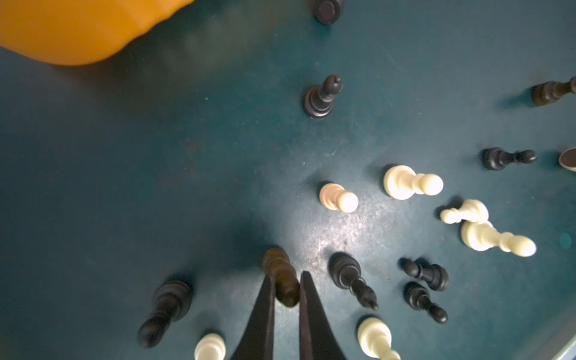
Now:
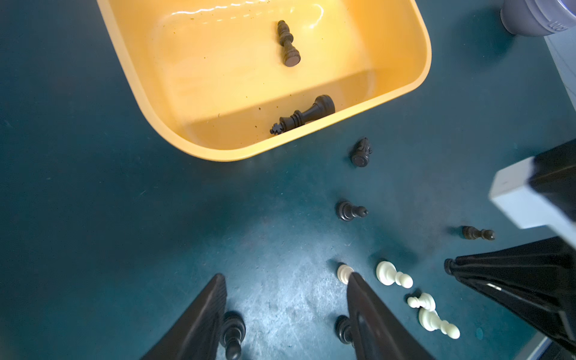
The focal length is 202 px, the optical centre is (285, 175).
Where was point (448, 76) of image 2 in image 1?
out of view
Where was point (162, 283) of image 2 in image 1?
[61, 256]
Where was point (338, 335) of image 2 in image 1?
[333, 279]
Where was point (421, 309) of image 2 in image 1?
[465, 223]
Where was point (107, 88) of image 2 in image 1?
out of view
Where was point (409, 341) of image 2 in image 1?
on the gripper
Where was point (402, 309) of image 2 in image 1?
[432, 228]
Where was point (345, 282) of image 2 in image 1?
[330, 207]
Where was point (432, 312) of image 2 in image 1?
[483, 224]
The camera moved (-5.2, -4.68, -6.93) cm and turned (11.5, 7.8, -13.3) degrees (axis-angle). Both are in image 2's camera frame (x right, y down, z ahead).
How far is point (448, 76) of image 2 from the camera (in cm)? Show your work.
Match in image 1: out of view, so can't triangulate
Depth ≈ 27.8 cm
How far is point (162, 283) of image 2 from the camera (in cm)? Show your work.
Match in image 1: (61, 256)
Lens distortion: small, but non-square pixels can throw off triangulation
Depth ≈ 15.5 cm
